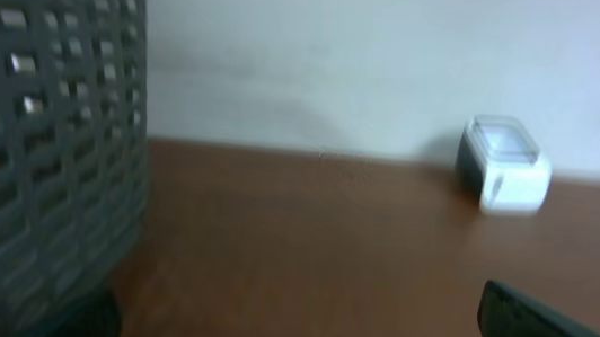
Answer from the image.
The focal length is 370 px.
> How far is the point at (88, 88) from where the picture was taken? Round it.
25 centimetres.
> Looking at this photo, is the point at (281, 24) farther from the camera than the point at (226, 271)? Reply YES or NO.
YES.
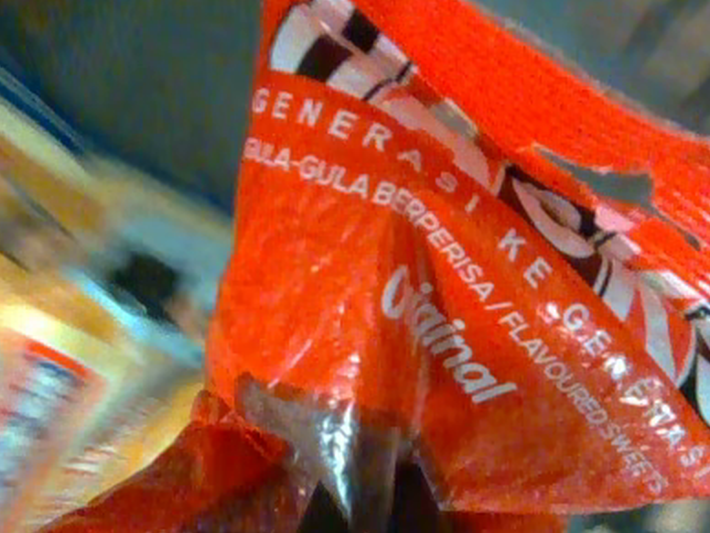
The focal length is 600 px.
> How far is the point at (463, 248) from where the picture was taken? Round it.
10 centimetres.
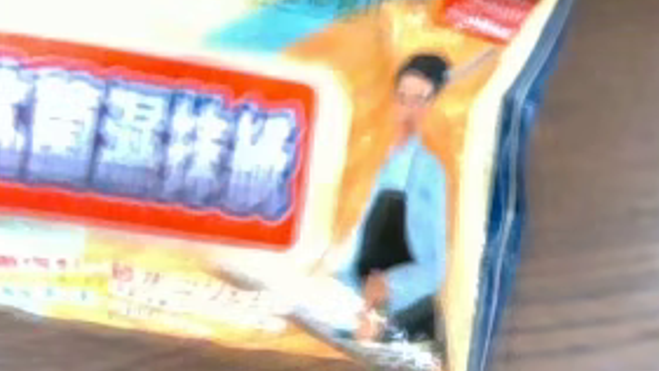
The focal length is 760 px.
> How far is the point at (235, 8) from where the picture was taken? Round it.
17 centimetres.
